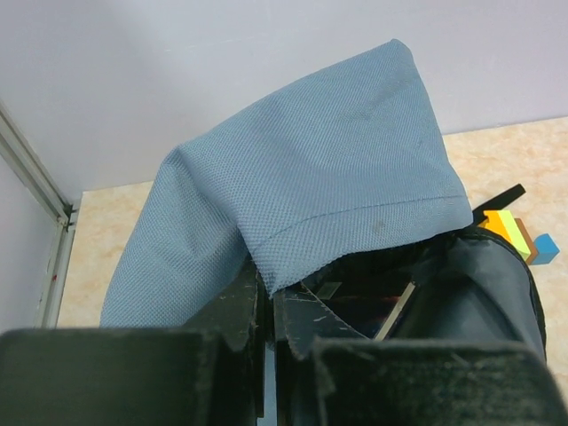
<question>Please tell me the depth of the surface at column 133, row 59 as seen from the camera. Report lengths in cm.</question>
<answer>53.1</answer>
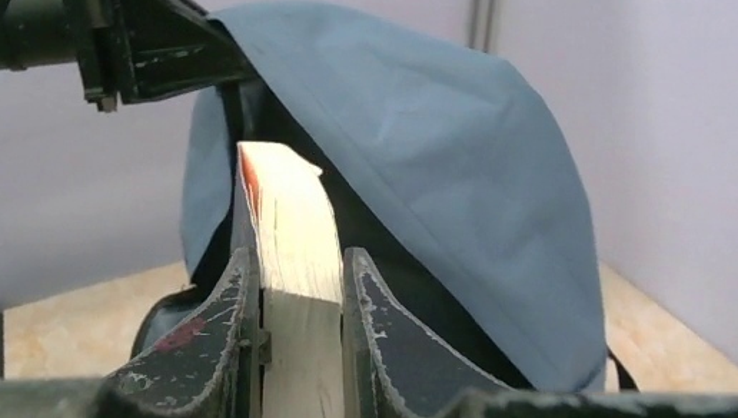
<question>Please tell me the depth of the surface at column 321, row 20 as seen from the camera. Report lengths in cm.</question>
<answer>36.8</answer>
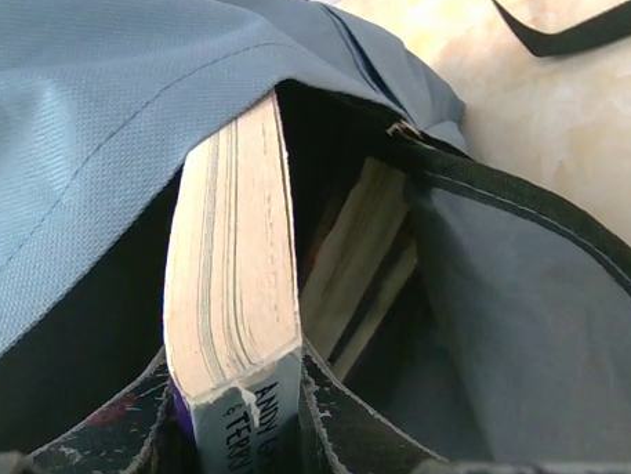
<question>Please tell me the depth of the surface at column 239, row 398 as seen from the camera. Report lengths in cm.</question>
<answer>9.0</answer>
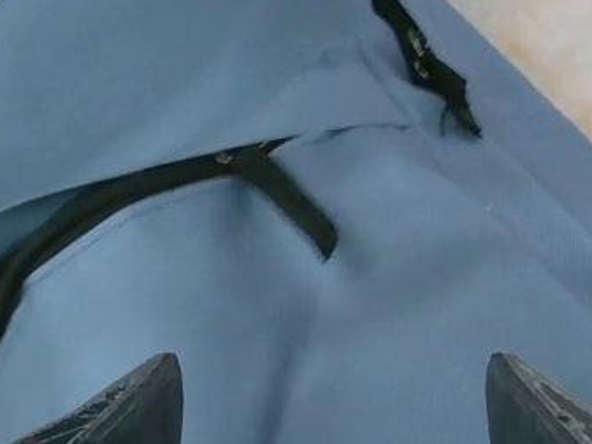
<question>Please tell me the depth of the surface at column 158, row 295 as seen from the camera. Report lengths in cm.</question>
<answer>18.0</answer>
